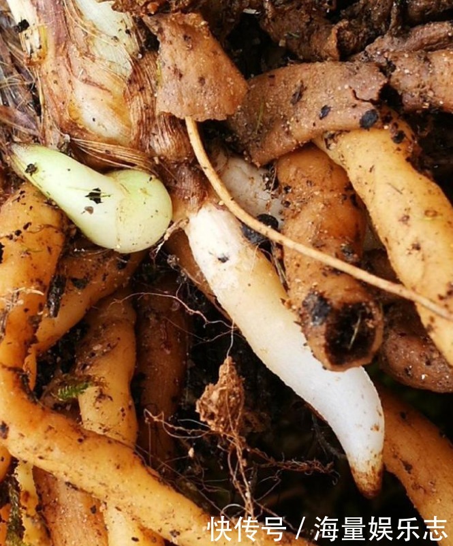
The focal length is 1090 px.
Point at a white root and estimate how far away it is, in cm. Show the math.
Position in the image: (287, 340)
Edge pixels: (193, 214), (381, 475)
Apparent size = √((381 − 193)² + (475 − 214)²) = 322 px
Real size ≈ 5.0 cm
Depth = focal length × real size / apparent size = 1090 × 5.0 / 322 = 16.9 cm
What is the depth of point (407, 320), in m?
0.17
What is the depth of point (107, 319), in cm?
18.7
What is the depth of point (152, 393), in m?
0.19
